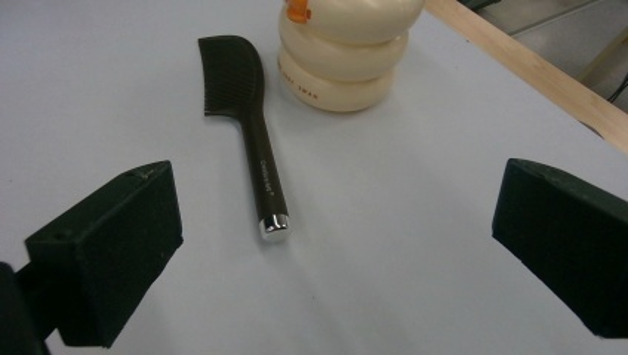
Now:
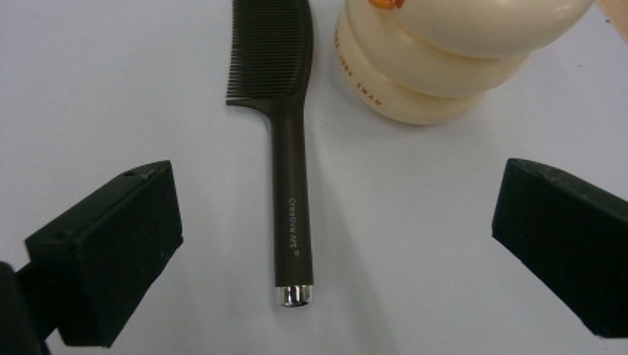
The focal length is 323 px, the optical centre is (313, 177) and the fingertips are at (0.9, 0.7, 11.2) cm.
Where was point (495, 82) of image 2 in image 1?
[394, 60]
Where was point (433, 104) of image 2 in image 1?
[356, 88]
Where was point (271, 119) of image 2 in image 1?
[240, 119]
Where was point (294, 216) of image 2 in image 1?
[265, 171]
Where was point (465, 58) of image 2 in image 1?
[364, 46]
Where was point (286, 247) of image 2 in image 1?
[263, 192]
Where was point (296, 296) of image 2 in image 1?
[275, 223]
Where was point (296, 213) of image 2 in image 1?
[268, 170]
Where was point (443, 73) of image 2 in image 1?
[353, 60]
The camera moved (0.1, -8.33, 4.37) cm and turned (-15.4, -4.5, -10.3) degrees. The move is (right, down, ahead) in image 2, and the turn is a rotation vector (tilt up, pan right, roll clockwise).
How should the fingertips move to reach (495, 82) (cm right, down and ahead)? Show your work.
Same point in image 1: (394, 60)
Lens distortion: small
With the camera's turn undone = (394, 60) rotated by (15.4, 4.5, 10.3) degrees = (468, -33)
Parallax in y = -33 - 82 = -115 px
Pixels from centre = -33 - 177 = -210 px
Depth = (focal length · move down - pixels from centre · move ahead) / parallax = (323 · (-8.33) - (-210) · 4.37) / (-115) = (-2690.59 - (-917.7)) / (-115) = -1772.89 / (-115) = 15.4 cm
Right of the camera = (x - centre x) · depth / focal length = (495 - 313) · 15.4 / 323 = 8.7 cm
Down from the camera = (y - centre y) · depth / focal length = (82 - 177) · 15.4 / 323 = -4.5 cm
Offset = (right, down, depth) - fingertips = (8.7, -4.5, 15.4) - (0.9, 0.7, 11.2) = (7.8, -5.2, 4.2) cm
If I closed now, would that point be between the fingertips? no
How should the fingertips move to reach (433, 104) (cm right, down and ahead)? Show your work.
Same point in image 1: (356, 88)
Lens distortion: small
With the camera's turn undone = (356, 88) rotated by (15.4, 4.5, 10.3) degrees = (415, -4)
Parallax in y = -4 - 104 = -108 px
Pixels from centre = -4 - 177 = -181 px
Depth = (focal length · move down - pixels from centre · move ahead) / parallax = (323 · (-8.33) - (-181) · 4.37) / (-108) = (-2690.59 - (-790.97)) / (-108) = -1899.62 / (-108) = 17.6 cm
Right of the camera = (x - centre x) · depth / focal length = (433 - 313) · 17.6 / 323 = 6.5 cm
Down from the camera = (y - centre y) · depth / focal length = (104 - 177) · 17.6 / 323 = -4.0 cm
Offset = (right, down, depth) - fingertips = (6.5, -4.0, 17.6) - (0.9, 0.7, 11.2) = (5.6, -4.7, 6.4) cm
If I closed now, would that point be between the fingertips? no
